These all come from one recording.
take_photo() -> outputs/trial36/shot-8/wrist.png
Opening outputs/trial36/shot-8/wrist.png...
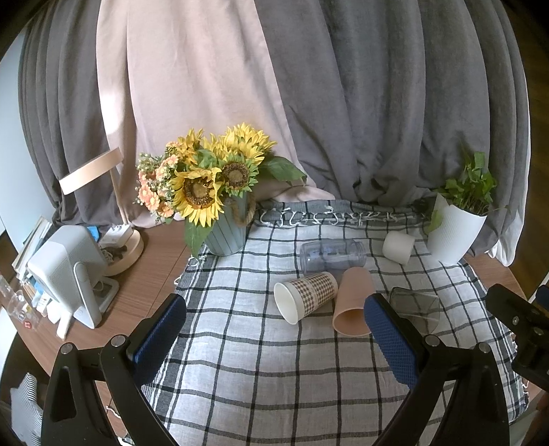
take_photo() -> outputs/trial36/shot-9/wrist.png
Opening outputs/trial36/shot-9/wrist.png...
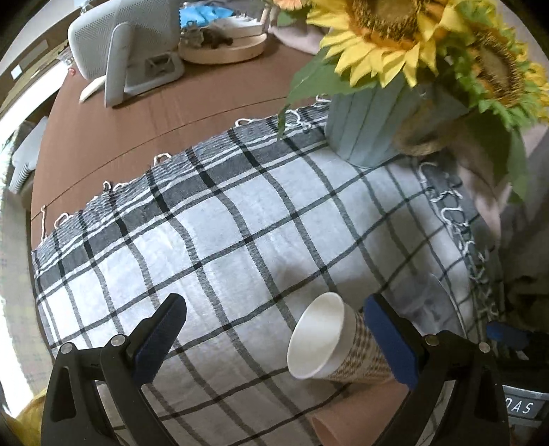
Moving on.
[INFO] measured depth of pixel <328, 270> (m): 0.206
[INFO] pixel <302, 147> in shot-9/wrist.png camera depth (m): 0.252
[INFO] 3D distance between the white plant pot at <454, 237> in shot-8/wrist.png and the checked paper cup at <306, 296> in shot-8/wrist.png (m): 0.361
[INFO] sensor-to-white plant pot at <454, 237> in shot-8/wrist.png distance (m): 0.356
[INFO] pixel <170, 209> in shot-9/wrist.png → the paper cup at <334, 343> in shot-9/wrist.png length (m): 0.189
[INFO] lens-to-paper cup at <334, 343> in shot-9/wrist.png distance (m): 0.121
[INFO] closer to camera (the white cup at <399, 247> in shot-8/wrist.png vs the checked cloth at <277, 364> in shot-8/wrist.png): checked cloth
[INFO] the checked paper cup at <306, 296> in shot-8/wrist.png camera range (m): 0.312
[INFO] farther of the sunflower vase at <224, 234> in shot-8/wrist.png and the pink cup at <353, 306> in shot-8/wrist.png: sunflower vase
